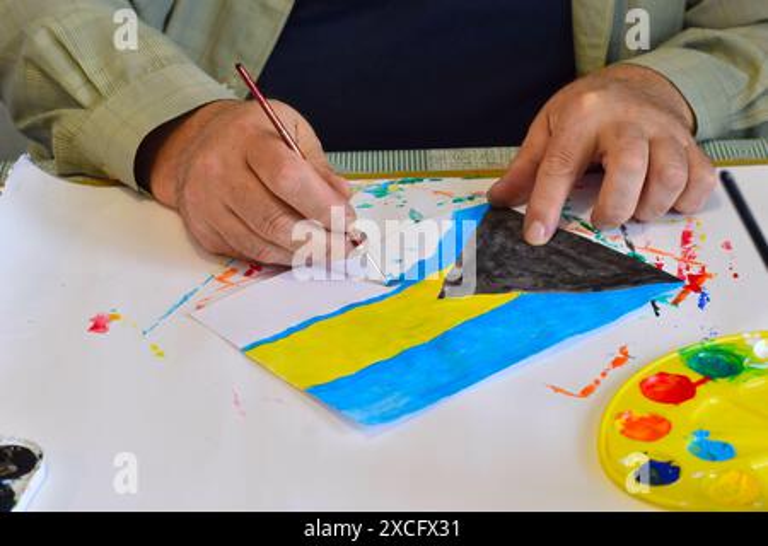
the paintbrush @ (296, 149) distance from lens: 33.0in
the painted bahamas flag longest dimension: 9.9in
the painted bahamas flag camera distance: 30.8in
